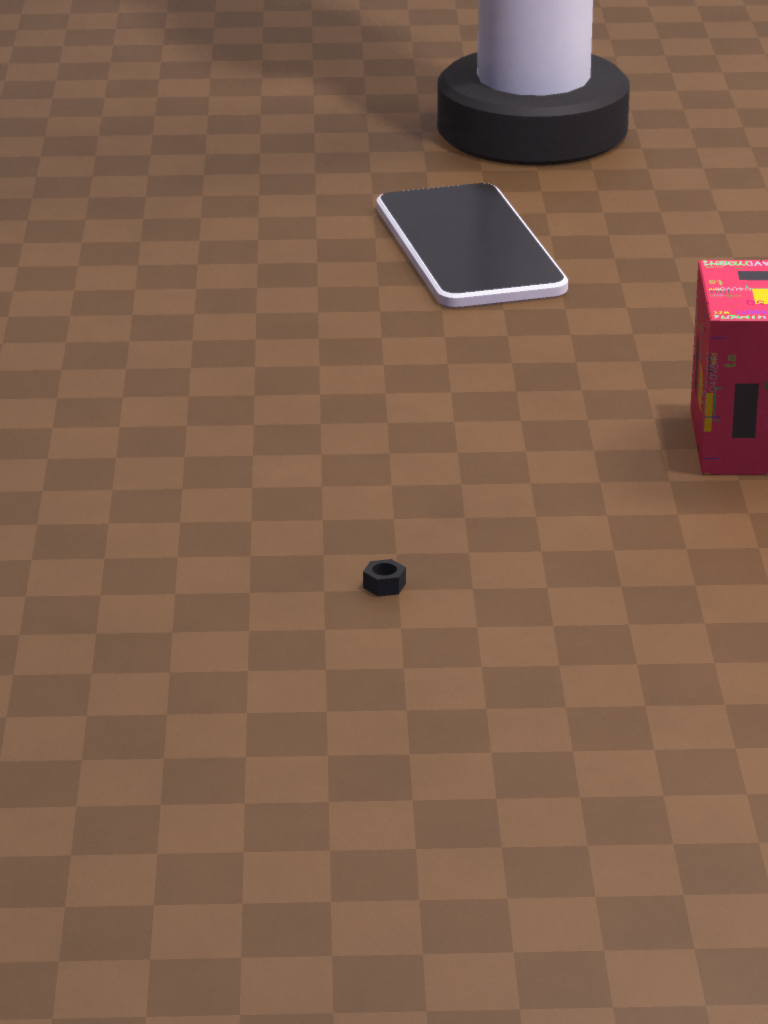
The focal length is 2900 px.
- I want the one farther from the camera, the phone at (471, 246) or pixel (733, 366). Return JSON.
- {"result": "phone at (471, 246)"}
- Depth estimate for the nut at (384, 577), please. In metres, please. Return JSON.
- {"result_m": 1.2}
- Camera-to-pixel (165, 399) range in metres? Return JSON.
- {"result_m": 1.4}
- depth of pixel (446, 0)
In metres, please. Return JSON.
- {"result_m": 1.9}
- What distance is pixel (740, 382) from the camera at in metres? Return JSON.
- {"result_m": 1.3}
